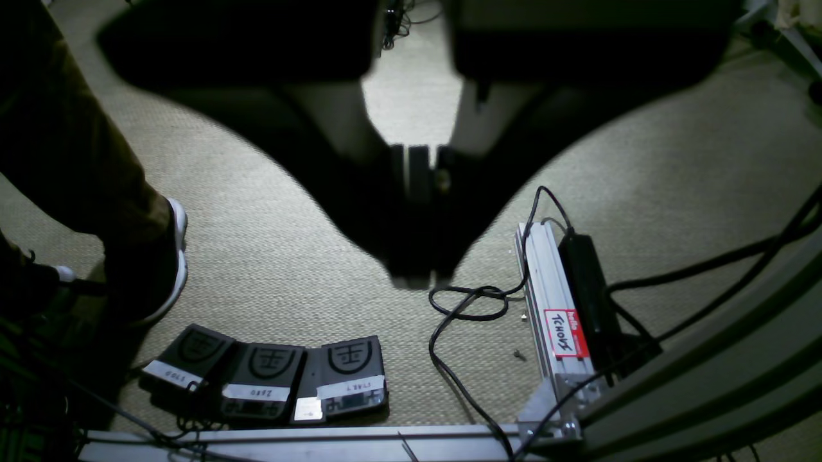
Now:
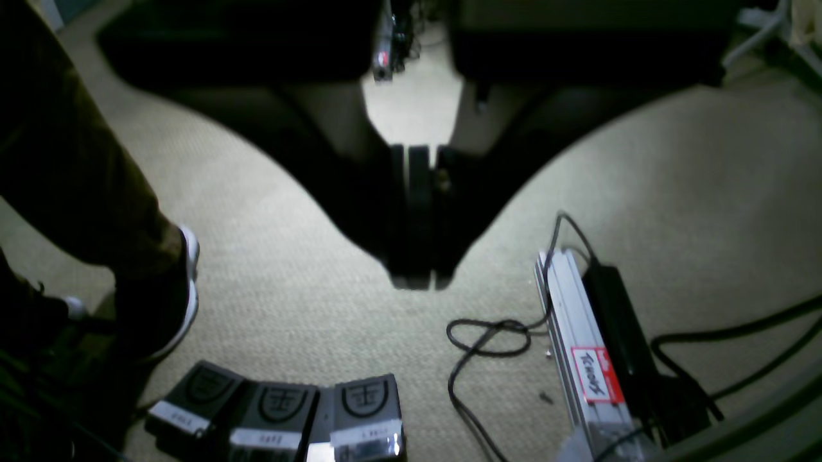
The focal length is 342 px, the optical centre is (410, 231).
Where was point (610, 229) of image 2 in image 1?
[588, 202]
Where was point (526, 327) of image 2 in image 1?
[504, 293]
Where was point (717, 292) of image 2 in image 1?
[686, 261]
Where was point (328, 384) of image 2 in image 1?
[315, 345]
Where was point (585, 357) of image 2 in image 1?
[557, 317]
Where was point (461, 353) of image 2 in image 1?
[442, 317]
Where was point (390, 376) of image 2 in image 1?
[374, 337]
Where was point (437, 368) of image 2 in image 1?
[418, 331]
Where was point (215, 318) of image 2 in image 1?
[205, 286]
